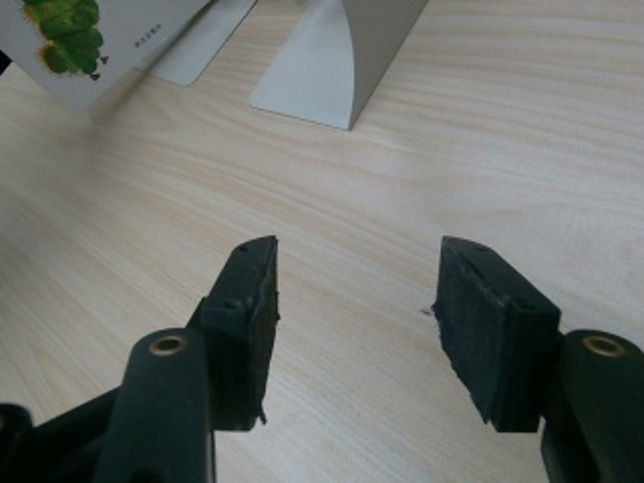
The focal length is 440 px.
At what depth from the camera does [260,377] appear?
82mm

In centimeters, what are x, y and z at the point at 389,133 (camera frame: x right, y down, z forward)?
(3.6, -5.7, 23.3)

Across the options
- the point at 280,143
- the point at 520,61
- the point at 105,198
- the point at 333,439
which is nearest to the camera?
the point at 333,439

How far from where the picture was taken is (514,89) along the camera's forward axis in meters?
0.215

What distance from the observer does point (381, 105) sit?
24.3 cm

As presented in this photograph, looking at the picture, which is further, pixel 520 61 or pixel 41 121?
pixel 41 121

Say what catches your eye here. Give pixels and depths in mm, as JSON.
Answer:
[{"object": "book cover", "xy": [83, 39], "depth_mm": 305}]

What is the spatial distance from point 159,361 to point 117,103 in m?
0.341

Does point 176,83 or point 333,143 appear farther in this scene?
point 176,83

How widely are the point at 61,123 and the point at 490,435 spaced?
395mm

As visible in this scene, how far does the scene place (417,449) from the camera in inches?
6.69

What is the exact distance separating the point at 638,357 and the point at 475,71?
0.195 metres

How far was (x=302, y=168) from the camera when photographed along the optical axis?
0.812 feet

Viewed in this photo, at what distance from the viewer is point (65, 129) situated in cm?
36.5

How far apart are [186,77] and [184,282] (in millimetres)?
167

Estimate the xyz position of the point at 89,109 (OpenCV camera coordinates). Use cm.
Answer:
(-19.5, -11.0, 36.2)

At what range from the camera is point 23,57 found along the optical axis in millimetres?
289

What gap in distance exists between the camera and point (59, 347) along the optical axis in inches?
10.47
